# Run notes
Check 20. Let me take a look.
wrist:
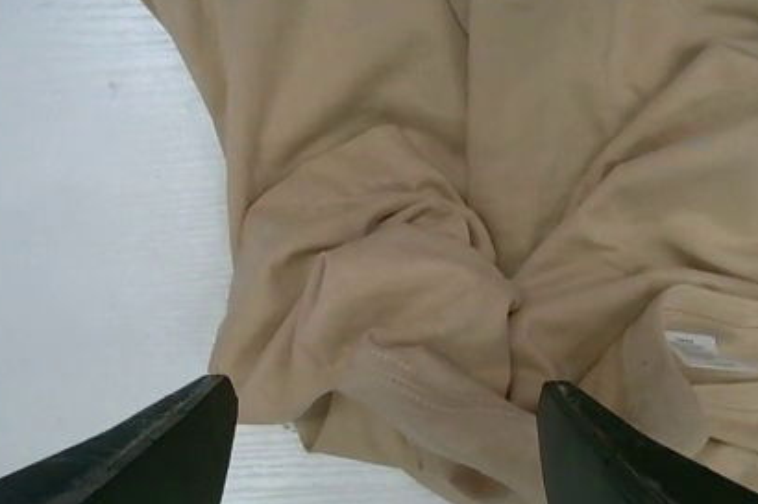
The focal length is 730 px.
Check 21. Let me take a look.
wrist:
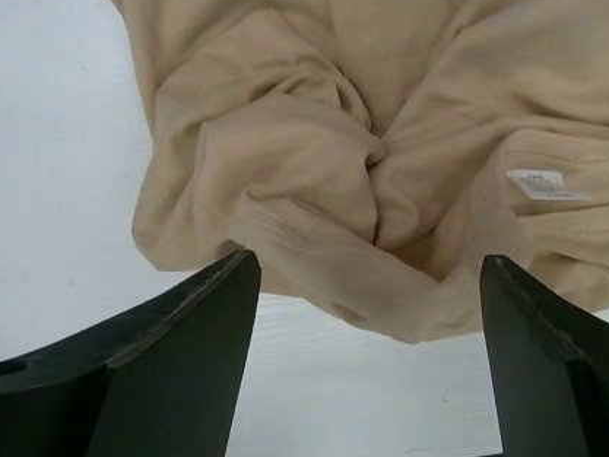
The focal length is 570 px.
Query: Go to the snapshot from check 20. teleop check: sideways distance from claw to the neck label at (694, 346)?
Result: Roughly 12.0 centimetres right.
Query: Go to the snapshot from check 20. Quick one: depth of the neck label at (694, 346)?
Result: I'd estimate 29.0 centimetres.
